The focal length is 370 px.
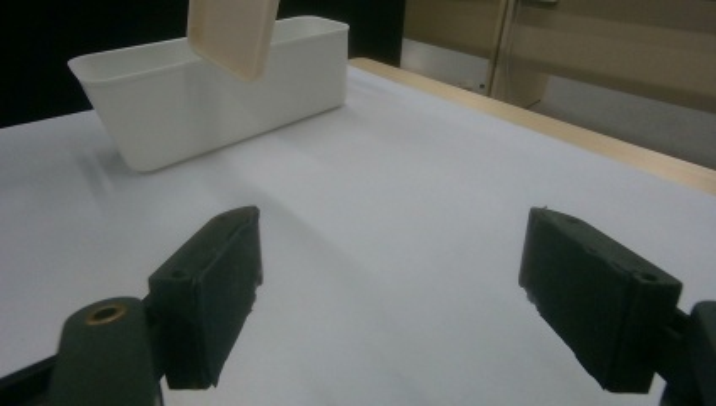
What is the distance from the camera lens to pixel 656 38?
3.841 ft

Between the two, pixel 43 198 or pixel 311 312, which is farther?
pixel 43 198

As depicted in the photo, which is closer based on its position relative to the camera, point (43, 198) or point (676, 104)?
point (43, 198)

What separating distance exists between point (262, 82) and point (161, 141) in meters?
0.115

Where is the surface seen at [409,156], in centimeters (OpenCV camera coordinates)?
(5.2, -4.6, 36.9)

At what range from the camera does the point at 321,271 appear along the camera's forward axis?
251 mm

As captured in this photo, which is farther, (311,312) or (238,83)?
(238,83)

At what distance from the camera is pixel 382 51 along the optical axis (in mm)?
1111

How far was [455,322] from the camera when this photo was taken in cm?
21.8

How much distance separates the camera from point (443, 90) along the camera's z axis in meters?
0.564

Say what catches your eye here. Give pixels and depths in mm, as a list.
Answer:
- bin (210, 93): 350 mm

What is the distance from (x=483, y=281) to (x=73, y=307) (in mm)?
264

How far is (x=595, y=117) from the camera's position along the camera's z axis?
185.6 centimetres

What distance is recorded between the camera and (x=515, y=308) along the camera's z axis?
22.4cm

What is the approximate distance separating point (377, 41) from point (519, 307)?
39.81 inches

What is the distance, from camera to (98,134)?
1.364 ft

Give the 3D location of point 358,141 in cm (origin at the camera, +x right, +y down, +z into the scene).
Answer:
(0.1, -6.6, 39.6)

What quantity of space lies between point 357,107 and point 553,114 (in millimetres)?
1794
